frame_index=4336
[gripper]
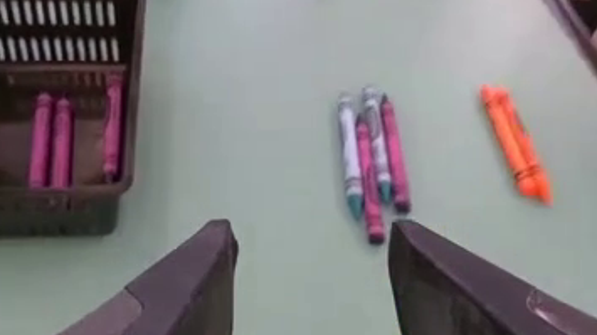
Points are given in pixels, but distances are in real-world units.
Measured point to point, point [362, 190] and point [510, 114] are 0.122 meters apart.
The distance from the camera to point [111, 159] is 0.285 meters.
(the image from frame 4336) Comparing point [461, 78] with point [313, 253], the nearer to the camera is point [313, 253].
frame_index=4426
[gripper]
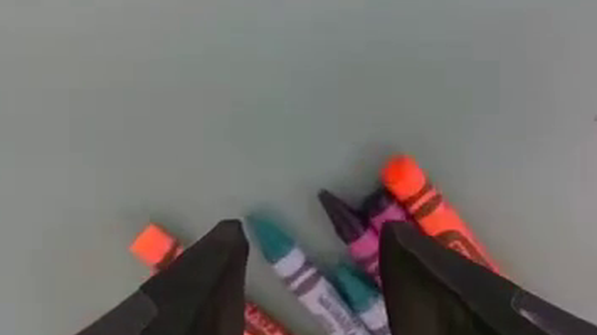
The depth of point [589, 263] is 0.140 meters.
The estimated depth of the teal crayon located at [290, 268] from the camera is 0.130 meters.
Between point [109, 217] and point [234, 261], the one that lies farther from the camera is point [109, 217].
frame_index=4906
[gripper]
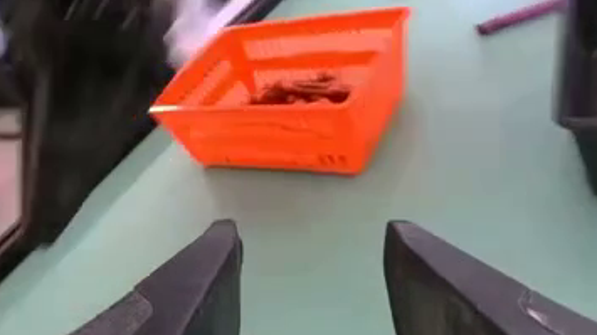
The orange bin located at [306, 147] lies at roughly 0.316 meters from the camera.
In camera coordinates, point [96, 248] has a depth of 0.347 meters.
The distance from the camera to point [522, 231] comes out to 0.257 meters.
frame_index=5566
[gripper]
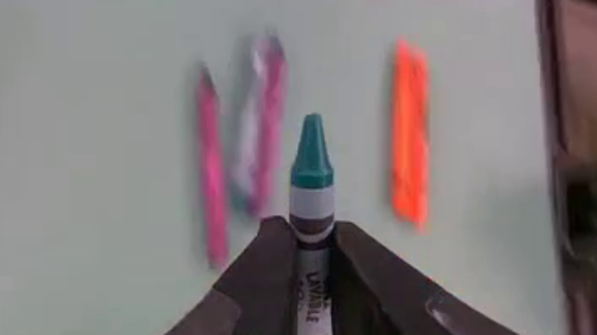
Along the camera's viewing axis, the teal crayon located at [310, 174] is 0.095 meters out.
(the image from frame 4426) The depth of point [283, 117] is 0.121 meters.
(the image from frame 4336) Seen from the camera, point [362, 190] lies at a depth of 0.307 meters.
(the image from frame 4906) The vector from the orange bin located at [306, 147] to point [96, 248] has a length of 0.153 meters.
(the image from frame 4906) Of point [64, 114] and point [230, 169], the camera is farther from point [230, 169].
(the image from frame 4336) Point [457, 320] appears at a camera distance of 0.079 meters.
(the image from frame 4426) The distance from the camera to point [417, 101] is 0.123 meters.
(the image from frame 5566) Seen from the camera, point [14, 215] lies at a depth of 0.207 meters.
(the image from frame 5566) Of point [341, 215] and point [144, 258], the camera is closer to point [144, 258].
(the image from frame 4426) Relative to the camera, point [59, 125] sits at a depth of 0.117 meters.
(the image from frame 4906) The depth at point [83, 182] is 0.190 meters.
